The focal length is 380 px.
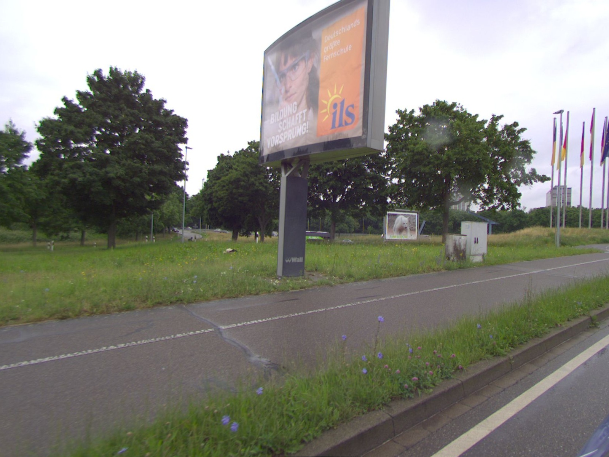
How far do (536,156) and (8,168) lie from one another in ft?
163

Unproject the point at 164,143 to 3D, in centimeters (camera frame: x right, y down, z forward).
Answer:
(-1128, -663, 3103)

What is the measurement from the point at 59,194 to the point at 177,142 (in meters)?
9.70

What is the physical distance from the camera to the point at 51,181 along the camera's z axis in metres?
28.2

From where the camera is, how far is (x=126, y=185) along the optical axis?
28159mm

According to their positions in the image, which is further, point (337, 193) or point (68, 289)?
point (337, 193)

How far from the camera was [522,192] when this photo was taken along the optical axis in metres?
30.9

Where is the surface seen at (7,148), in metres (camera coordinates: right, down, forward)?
(-31.09, -8.09, 40.97)

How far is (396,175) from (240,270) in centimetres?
2810

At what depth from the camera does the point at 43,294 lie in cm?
621

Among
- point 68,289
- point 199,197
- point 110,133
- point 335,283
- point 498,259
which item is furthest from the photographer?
point 199,197

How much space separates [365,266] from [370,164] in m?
28.1

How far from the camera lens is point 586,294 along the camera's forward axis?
19.6ft

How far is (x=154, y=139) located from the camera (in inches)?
1426

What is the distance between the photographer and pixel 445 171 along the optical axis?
2837 centimetres

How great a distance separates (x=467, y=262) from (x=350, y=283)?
17.6 ft

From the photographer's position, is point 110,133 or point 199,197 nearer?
point 110,133

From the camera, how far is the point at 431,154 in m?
29.7

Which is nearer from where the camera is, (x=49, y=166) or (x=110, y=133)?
(x=110, y=133)

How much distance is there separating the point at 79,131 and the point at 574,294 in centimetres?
3226

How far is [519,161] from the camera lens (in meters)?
30.5

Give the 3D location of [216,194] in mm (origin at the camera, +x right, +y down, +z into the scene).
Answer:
(-10449, -3934, 45561)

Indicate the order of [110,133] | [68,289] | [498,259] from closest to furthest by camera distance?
[68,289] < [498,259] < [110,133]
